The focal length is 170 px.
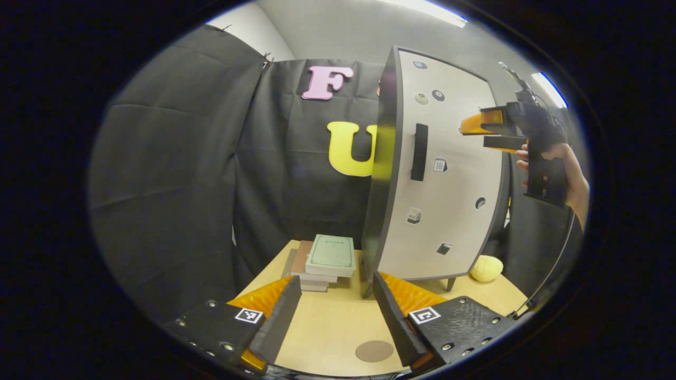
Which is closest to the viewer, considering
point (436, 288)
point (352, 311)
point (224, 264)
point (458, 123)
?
point (458, 123)

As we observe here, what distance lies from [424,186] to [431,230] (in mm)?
140

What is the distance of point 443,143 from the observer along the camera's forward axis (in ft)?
1.157

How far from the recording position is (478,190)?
0.367m

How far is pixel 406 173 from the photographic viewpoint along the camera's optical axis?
0.376 m

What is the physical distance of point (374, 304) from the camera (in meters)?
0.464

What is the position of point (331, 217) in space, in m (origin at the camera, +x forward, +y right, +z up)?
(0.907, -0.030, -0.150)

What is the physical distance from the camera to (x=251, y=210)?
848 millimetres

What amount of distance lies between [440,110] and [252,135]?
897mm

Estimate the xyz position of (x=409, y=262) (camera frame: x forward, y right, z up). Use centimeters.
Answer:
(41.8, 20.6, -22.6)

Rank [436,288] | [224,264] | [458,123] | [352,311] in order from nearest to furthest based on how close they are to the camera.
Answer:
1. [458,123]
2. [352,311]
3. [436,288]
4. [224,264]

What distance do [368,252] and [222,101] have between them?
1031 millimetres

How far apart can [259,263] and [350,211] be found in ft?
2.285

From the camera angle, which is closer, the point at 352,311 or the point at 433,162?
the point at 433,162

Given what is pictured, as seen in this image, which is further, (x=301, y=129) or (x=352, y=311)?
(x=301, y=129)

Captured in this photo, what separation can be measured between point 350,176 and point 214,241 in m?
0.833

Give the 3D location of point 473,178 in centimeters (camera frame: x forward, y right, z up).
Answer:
(36.2, 38.6, 4.8)

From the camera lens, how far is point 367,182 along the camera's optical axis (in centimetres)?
87.5

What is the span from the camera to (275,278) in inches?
21.94

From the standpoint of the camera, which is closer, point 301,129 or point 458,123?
point 458,123

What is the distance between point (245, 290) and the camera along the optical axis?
44.9 cm

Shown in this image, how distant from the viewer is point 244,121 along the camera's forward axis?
79.6 centimetres

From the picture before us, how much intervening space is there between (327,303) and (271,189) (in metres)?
0.689
